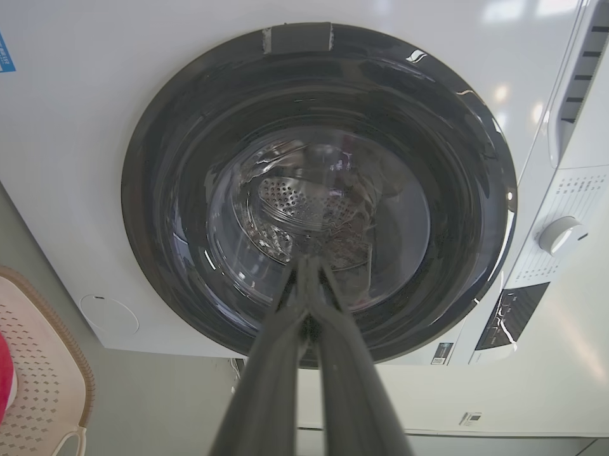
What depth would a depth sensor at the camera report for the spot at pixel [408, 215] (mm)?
382 mm.

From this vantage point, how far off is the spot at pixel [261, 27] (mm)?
276 mm.

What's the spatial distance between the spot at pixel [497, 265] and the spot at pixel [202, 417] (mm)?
1114 mm.

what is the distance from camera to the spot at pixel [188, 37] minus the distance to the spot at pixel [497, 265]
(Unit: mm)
-78 mm.

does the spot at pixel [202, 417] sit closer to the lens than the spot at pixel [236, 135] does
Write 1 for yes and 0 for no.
0

